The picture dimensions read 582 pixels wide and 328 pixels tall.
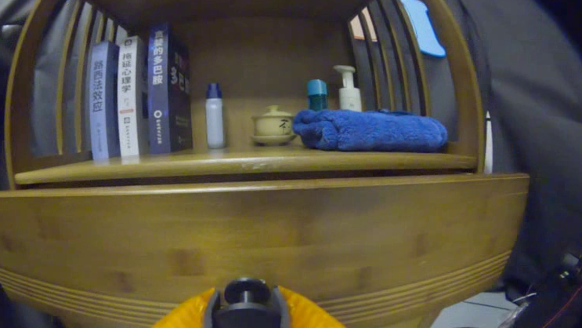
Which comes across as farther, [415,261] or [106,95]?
[106,95]

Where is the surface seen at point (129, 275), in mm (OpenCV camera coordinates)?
(-117, 93, 144)

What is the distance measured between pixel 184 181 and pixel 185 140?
0.293 meters

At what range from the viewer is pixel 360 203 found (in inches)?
6.73

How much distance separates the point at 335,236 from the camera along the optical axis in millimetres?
169

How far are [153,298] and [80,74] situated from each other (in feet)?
1.292

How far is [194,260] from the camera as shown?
15.3 cm

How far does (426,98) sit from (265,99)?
33.4 cm

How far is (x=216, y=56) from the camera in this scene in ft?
1.700

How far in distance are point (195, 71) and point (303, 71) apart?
9.47 inches

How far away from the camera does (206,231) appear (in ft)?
0.503

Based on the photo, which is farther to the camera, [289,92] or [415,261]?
[289,92]

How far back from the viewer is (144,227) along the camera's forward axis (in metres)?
0.145

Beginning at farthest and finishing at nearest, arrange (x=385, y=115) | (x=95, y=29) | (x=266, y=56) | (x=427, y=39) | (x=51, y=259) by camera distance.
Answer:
(x=427, y=39) > (x=266, y=56) > (x=95, y=29) > (x=385, y=115) > (x=51, y=259)

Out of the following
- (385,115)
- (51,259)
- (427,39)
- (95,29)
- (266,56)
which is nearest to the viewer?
(51,259)

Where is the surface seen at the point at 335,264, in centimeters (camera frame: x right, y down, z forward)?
(3.5, 8.1, 17.1)

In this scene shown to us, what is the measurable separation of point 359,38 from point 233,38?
296mm

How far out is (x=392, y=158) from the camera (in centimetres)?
22.2

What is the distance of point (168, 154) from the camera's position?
0.334 meters

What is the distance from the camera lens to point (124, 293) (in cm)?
14.2

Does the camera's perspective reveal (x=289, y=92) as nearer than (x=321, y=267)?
No

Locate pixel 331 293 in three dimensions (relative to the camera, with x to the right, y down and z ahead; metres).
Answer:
(0.036, 0.112, 0.172)

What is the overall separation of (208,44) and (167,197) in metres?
0.511
